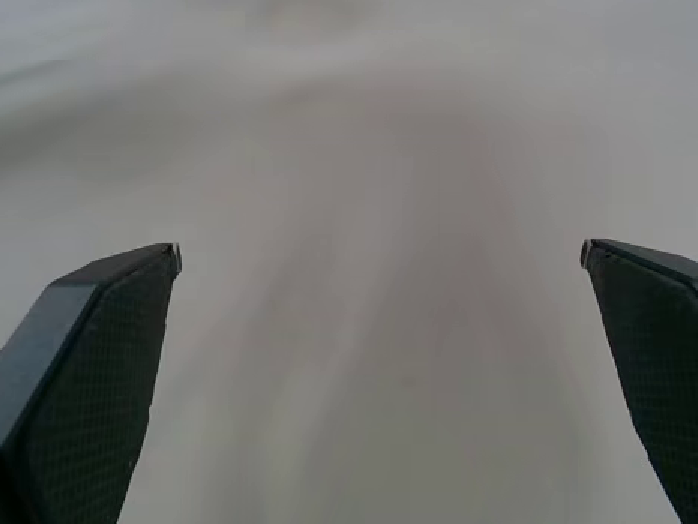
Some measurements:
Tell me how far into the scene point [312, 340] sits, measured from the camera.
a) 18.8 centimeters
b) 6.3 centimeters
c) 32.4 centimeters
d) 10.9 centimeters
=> a)
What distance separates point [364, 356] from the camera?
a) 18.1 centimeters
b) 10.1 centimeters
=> a)
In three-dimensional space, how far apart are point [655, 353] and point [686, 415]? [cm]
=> 0.9 centimeters
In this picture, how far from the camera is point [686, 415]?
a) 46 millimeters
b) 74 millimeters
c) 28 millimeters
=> b)
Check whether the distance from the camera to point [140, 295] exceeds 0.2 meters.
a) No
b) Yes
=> a)
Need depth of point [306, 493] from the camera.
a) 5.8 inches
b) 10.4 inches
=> a)
